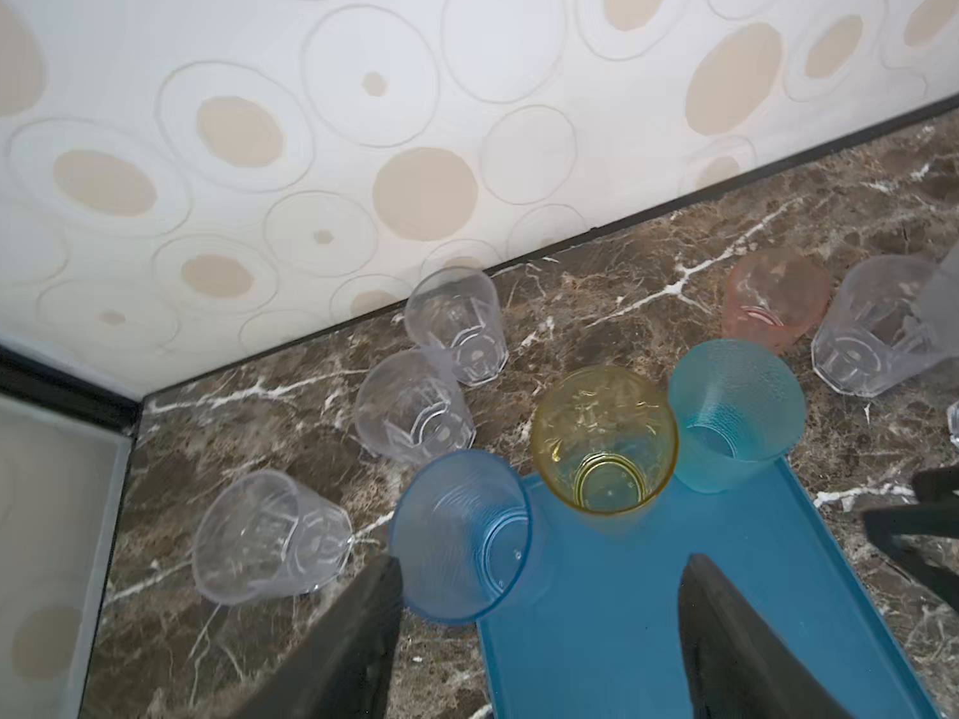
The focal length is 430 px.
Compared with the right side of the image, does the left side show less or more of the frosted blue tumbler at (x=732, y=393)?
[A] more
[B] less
[B]
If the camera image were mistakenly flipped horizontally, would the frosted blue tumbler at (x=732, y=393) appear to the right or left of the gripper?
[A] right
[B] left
[B]
